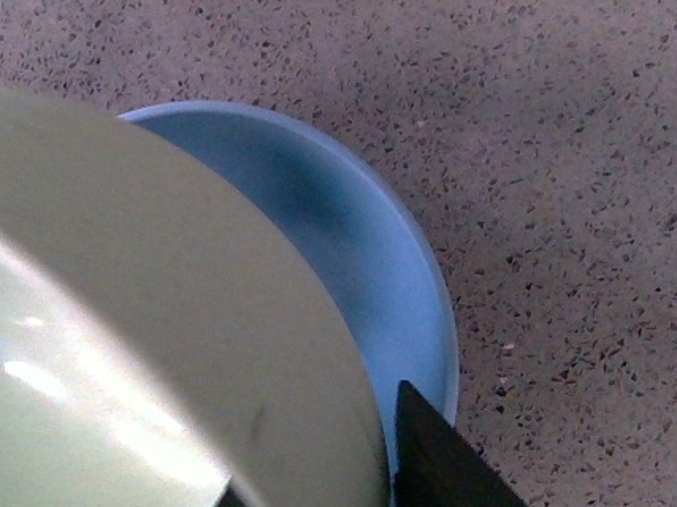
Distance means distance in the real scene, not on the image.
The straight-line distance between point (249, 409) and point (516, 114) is 6.4 in.
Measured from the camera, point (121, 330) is 2.3 in away.
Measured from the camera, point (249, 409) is 2.6 in away.
